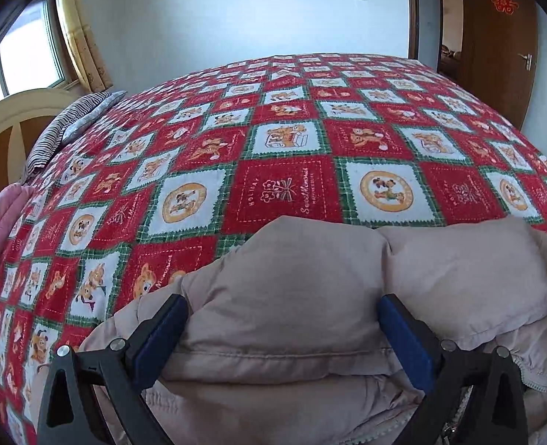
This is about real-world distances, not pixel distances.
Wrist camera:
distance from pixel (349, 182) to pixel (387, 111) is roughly 21.7 cm
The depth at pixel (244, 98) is 40.9 cm.
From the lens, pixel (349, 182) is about 19.5 cm away.
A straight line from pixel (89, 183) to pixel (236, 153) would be 29.5 cm long.
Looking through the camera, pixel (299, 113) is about 30.3 cm away.
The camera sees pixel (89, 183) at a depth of 30.7 cm.
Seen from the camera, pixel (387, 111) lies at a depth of 30.5 cm.
